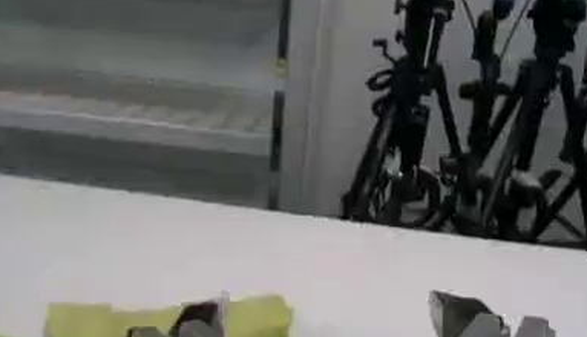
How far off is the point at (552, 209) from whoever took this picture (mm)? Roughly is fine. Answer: about 1169 mm
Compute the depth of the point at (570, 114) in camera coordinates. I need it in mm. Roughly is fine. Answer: about 1081 mm
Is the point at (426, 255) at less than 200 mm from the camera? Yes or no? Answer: no
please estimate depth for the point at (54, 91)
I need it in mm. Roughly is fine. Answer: about 1169 mm
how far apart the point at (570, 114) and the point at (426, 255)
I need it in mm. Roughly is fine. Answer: about 827 mm
